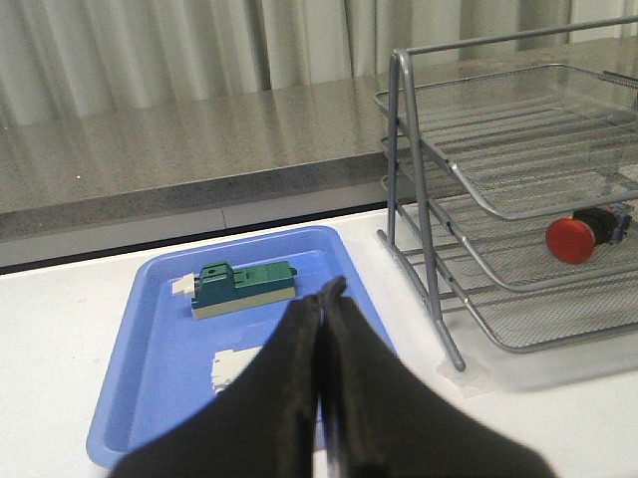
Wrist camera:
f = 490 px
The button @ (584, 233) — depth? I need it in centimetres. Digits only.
37.9
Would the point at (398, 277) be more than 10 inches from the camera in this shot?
yes
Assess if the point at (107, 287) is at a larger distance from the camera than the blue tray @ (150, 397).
yes
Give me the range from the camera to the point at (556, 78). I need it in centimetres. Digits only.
63.4
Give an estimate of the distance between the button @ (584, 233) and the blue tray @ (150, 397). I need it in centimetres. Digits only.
40.1
